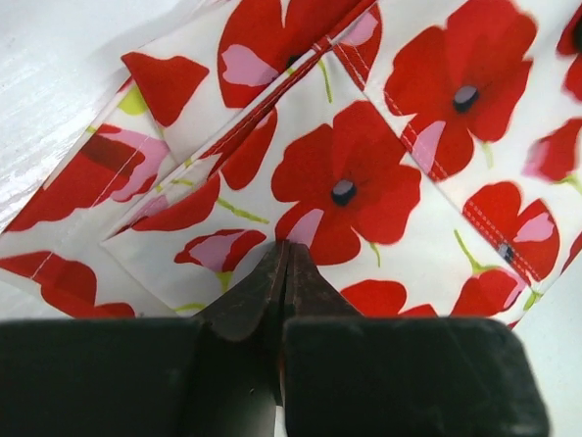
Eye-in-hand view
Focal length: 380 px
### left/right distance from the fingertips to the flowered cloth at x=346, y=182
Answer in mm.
Right by 22 mm

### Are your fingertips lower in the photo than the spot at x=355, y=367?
No

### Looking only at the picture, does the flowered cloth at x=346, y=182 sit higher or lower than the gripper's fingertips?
Higher

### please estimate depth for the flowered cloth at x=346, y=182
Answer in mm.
~144 mm

